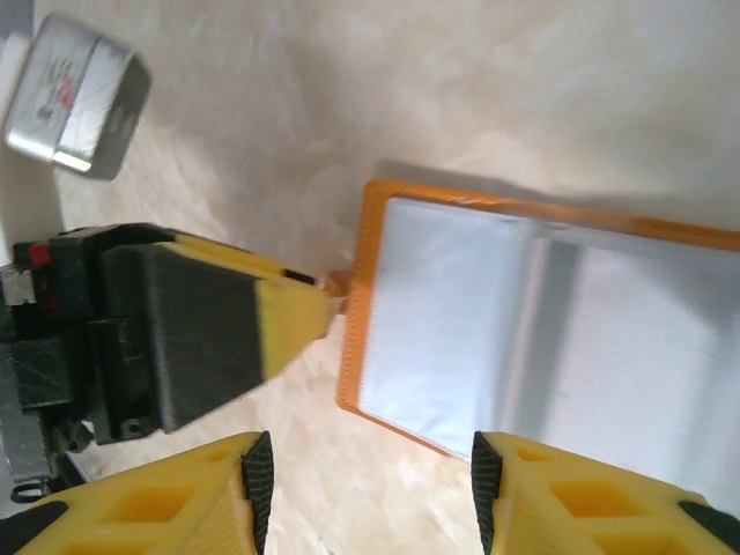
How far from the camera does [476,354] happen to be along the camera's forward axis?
0.543 feet

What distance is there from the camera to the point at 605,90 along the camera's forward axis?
144 millimetres

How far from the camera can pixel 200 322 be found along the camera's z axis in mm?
141

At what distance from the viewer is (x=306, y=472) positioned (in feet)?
0.806

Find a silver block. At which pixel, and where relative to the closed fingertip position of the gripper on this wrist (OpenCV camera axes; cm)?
[75,98], offset (-8.9, -9.0, 4.1)

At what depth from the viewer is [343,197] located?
21.0cm

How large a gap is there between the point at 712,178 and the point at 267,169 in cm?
18.8

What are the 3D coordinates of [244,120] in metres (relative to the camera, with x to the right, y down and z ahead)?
(-0.067, -0.087, 0.243)

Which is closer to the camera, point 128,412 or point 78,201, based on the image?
point 128,412

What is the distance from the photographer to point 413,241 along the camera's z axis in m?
0.179

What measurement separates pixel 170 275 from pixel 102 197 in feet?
0.864

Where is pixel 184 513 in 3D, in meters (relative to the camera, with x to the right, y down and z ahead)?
(-0.025, 0.032, 0.061)

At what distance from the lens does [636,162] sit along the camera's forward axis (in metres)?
0.141

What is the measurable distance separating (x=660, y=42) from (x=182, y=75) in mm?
248

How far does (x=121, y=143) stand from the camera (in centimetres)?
15.4

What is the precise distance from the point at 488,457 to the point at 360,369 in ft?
0.401

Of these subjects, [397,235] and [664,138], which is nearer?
[664,138]

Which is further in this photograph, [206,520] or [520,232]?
[520,232]
